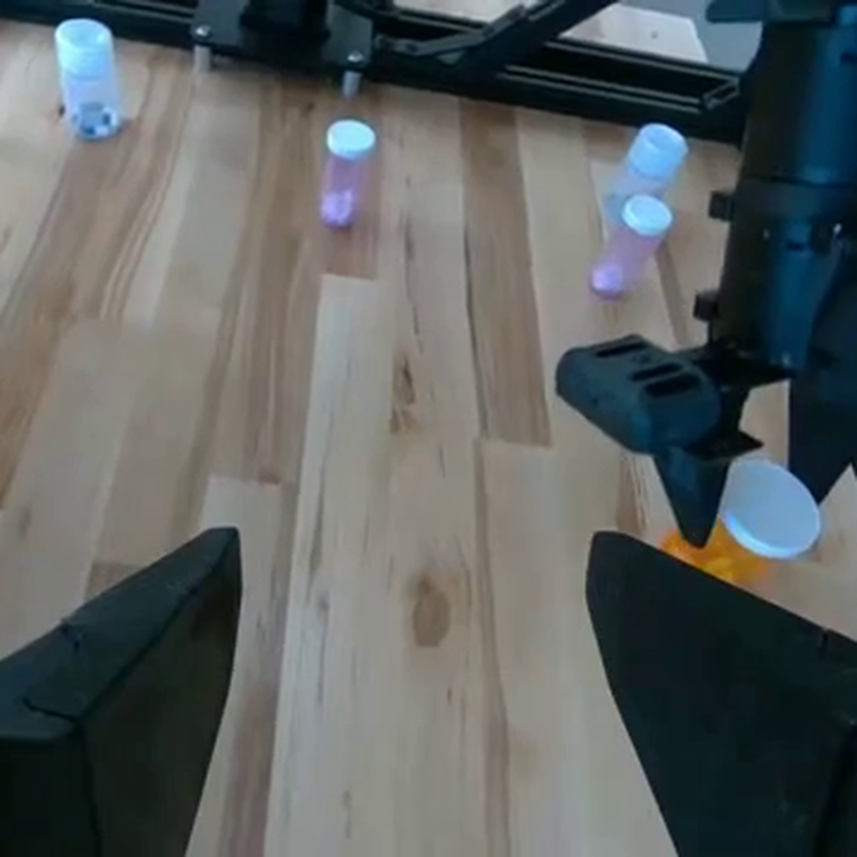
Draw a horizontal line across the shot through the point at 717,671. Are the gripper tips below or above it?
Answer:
Above
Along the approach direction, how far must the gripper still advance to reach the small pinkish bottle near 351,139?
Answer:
36.6 centimeters
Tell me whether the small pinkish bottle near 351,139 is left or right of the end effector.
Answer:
Left
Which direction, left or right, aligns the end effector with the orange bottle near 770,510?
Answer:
Right
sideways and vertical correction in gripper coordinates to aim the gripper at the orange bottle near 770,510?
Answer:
Right by 16.8 centimeters, down by 9.0 centimeters
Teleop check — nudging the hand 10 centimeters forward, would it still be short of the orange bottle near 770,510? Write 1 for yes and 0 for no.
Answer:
1
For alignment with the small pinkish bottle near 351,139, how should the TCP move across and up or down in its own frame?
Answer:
Left by 1.6 centimeters, up by 6.4 centimeters
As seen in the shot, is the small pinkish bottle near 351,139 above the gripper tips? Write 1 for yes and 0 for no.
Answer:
1
